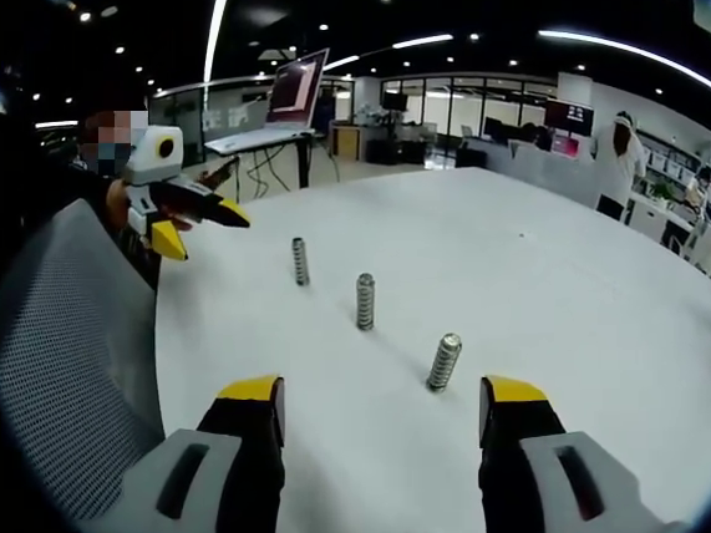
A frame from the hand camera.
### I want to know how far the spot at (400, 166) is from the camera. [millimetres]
4432

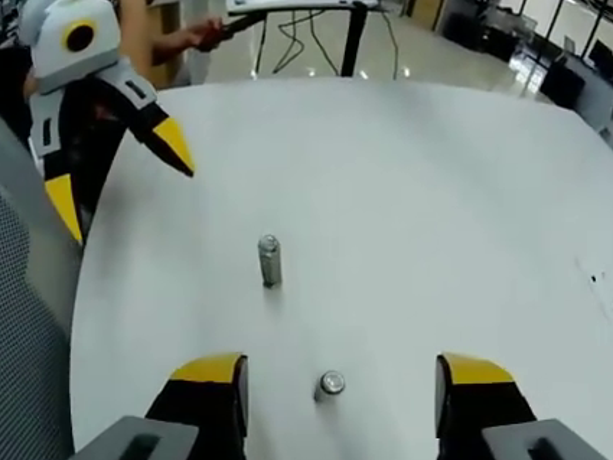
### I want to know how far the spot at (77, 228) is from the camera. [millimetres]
156

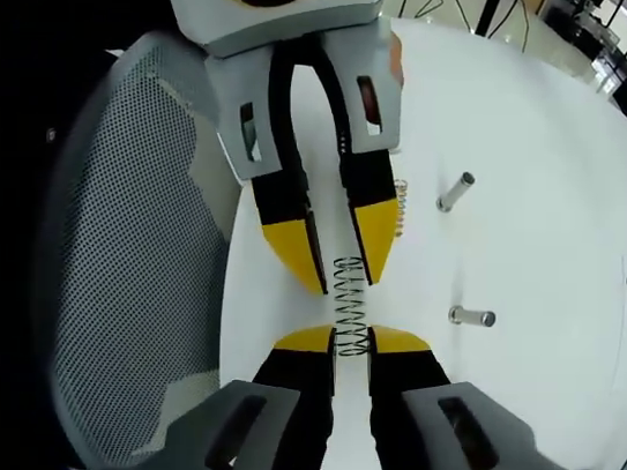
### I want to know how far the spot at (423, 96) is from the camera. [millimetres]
249

